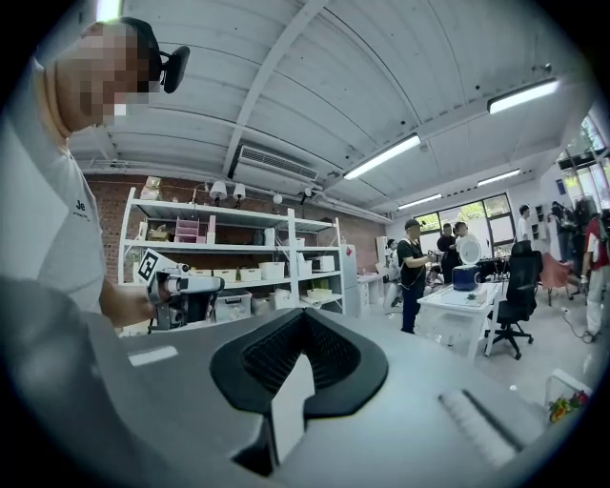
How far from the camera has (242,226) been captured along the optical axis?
2.225 metres

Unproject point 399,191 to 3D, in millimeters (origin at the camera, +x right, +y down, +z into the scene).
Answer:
(2583, -1281, 3449)

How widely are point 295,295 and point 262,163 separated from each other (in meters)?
1.923

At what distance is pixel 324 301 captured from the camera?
6.916ft

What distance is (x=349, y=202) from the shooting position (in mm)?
4249

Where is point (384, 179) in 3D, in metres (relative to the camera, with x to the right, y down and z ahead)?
(1.817, -1.339, 2.951)

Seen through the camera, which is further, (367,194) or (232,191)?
(367,194)

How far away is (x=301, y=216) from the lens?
309.5 cm

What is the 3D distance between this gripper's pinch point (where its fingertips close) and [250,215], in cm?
182.3

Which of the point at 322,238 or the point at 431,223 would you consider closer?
the point at 322,238

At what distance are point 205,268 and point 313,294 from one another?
1.699 meters

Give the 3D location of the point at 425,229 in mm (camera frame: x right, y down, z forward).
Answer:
(4452, -315, 4447)

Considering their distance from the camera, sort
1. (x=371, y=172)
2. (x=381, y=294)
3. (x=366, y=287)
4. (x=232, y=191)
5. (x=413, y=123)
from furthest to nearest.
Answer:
(x=381, y=294)
(x=366, y=287)
(x=371, y=172)
(x=232, y=191)
(x=413, y=123)

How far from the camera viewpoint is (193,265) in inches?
68.24

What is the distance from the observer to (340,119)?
4.960 feet

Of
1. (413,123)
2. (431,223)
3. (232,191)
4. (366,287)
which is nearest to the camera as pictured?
(413,123)

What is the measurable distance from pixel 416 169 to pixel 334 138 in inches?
80.03

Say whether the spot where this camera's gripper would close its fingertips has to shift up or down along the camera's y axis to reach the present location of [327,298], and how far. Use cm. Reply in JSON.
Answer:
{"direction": "down", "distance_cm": 92.0}

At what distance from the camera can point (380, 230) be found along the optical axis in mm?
5237

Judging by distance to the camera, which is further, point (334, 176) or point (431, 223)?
point (431, 223)

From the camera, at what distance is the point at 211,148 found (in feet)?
5.746

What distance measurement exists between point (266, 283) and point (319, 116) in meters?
2.176

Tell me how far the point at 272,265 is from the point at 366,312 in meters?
2.472

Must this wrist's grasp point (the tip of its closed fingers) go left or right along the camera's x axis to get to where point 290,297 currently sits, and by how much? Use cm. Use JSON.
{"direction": "left", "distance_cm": 19.7}

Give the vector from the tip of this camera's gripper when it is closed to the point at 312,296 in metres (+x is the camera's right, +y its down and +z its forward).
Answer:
(0.112, 0.912, 2.138)

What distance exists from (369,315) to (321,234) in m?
2.057

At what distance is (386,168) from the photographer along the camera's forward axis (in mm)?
2521
